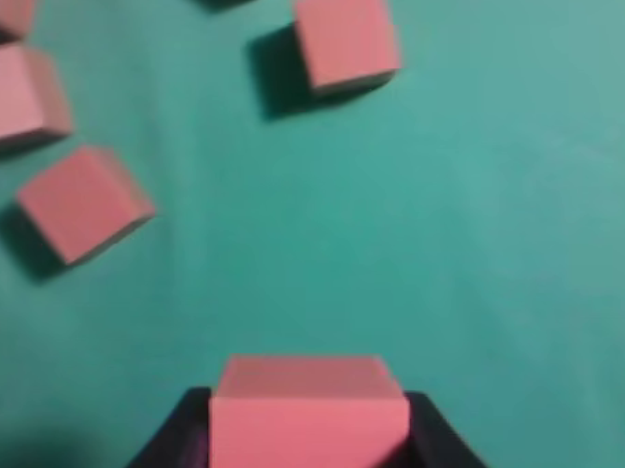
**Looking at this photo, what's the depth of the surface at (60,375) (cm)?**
Somewhere near 25.2 cm.

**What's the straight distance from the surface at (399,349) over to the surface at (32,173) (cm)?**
15.2 cm

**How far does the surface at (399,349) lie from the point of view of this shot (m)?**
The camera is 0.256 m from the surface at (399,349).

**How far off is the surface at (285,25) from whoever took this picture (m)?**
Roughly 0.249 m from the viewpoint.

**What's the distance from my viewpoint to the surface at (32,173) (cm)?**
It's about 24.8 cm away.

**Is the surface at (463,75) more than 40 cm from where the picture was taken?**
No

